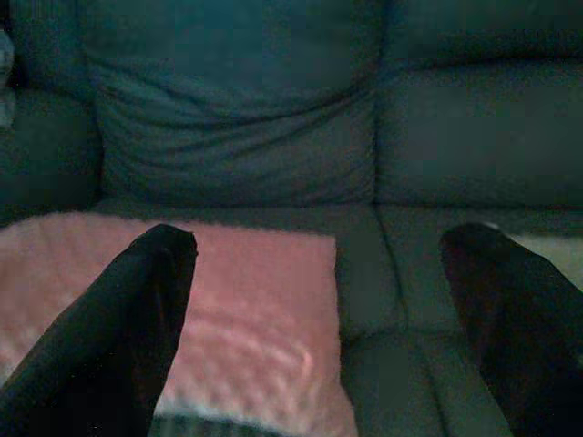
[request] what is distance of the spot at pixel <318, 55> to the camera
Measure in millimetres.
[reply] About 571 mm.
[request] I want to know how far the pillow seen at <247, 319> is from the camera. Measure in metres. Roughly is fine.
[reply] About 0.34 m.
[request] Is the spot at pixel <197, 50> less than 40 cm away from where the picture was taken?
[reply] No.
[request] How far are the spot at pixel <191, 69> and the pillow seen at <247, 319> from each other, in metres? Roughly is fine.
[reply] About 0.41 m.
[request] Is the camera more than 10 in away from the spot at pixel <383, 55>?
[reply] Yes.
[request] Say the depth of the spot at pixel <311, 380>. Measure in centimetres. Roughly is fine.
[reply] About 31 cm.
